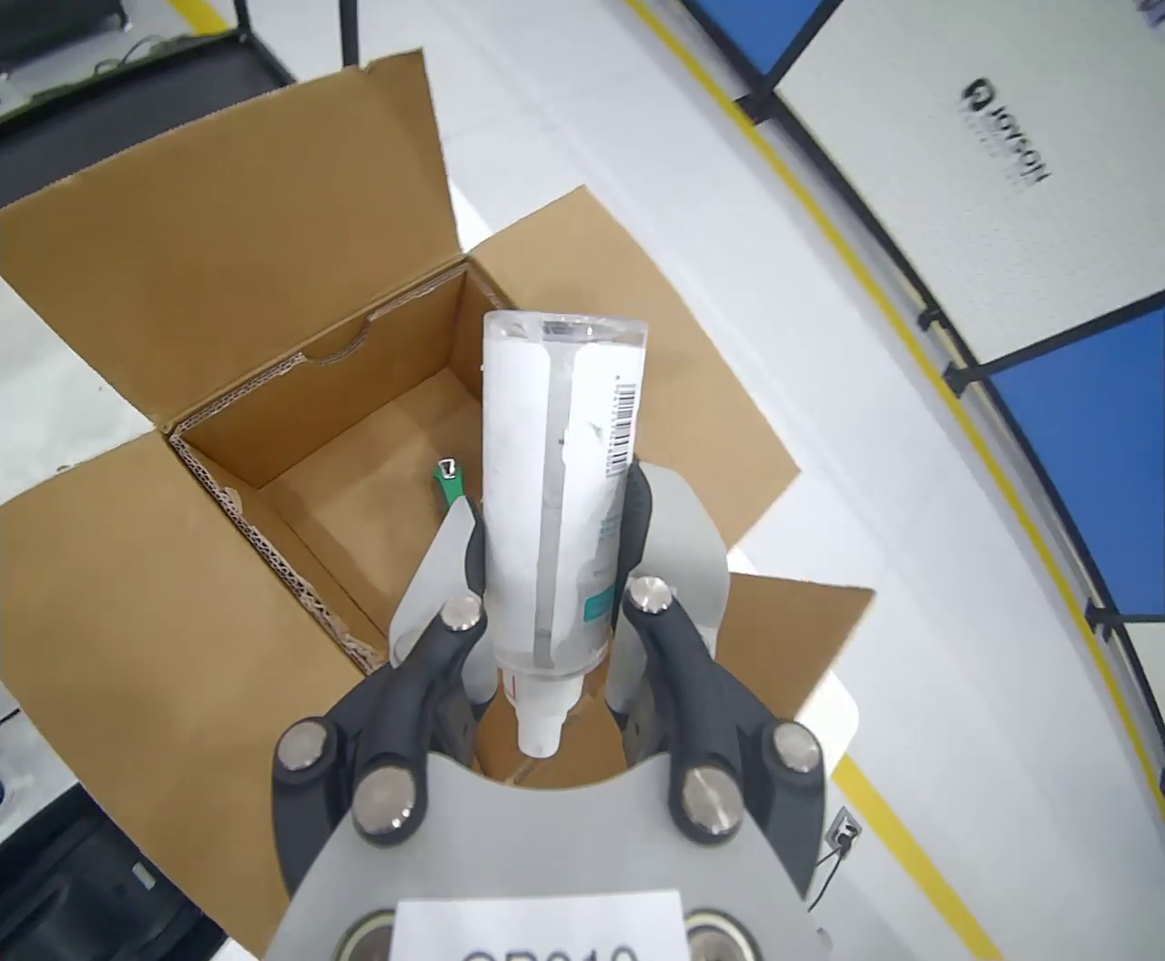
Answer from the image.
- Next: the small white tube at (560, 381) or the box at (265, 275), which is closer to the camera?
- the small white tube
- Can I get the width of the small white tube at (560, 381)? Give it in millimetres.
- 32 mm
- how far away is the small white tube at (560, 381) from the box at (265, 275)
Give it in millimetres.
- 243 mm
